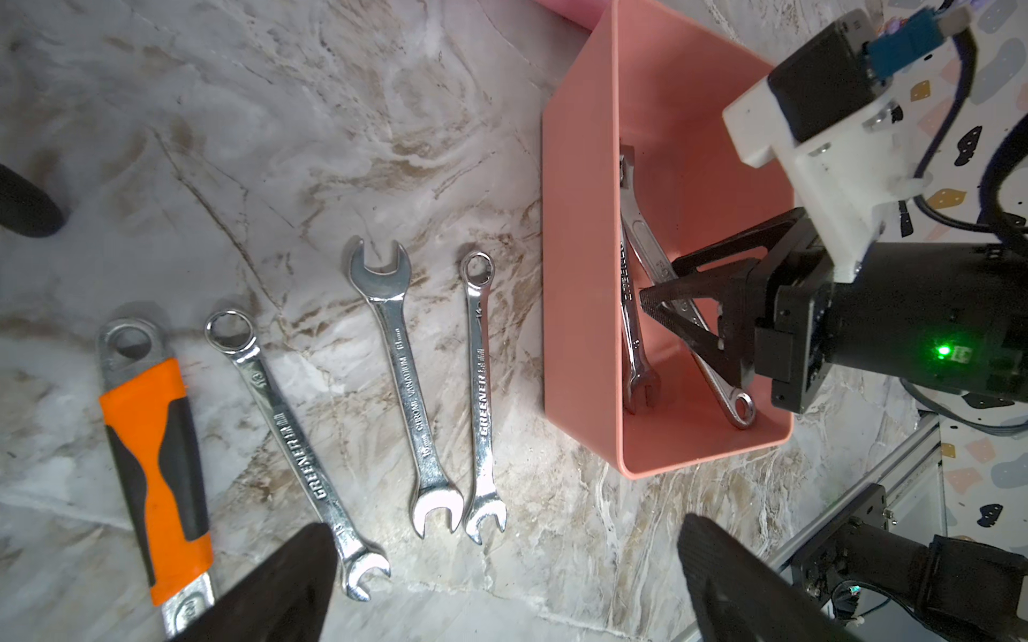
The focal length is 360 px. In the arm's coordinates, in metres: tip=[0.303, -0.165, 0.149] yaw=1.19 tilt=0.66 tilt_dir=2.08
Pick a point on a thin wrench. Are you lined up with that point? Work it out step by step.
Thin wrench: pixel (362, 556)
Where the gripper would land if lowered straight down: (410, 431)
Offset right in the picture ≈ -0.026 m
Offset up in the picture ≈ -0.064 m
Picture right, in the arm's axes = (cos(yaw), sin(yaw)) = (cos(1.19), sin(1.19)) = (0.372, 0.928)
Picture up, in the arm's axes = (-sin(yaw), cos(yaw)) = (-0.928, 0.372)
Move = offset right * picture right + offset up * picture up = -0.026 * (0.372, 0.928) + (-0.064) * (-0.928, 0.372) = (0.050, -0.048) m
Target = tip + move = (0.303, -0.165) + (0.050, -0.048) = (0.353, -0.213) m
Length of the move = sqrt(0.050^2 + (-0.048)^2) = 0.069 m
Lined up (within 0.02 m)? 0.069 >= 0.02, so no
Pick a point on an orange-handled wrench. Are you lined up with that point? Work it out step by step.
Orange-handled wrench: pixel (144, 402)
Where the gripper would land if lowered straight down: (410, 431)
Offset right in the picture ≈ -0.116 m
Offset up in the picture ≈ 0.026 m
Picture right, in the arm's axes = (cos(yaw), sin(yaw)) = (cos(1.19), sin(1.19)) = (0.372, 0.928)
Picture up, in the arm's axes = (-sin(yaw), cos(yaw)) = (-0.928, 0.372)
Move = offset right * picture right + offset up * picture up = -0.116 * (0.372, 0.928) + 0.026 * (-0.928, 0.372) = (-0.067, -0.098) m
Target = tip + move = (0.303, -0.165) + (-0.067, -0.098) = (0.236, -0.263) m
Length of the move = sqrt((-0.067)^2 + (-0.098)^2) = 0.119 m
Lined up (within 0.02 m)? 0.119 >= 0.02, so no
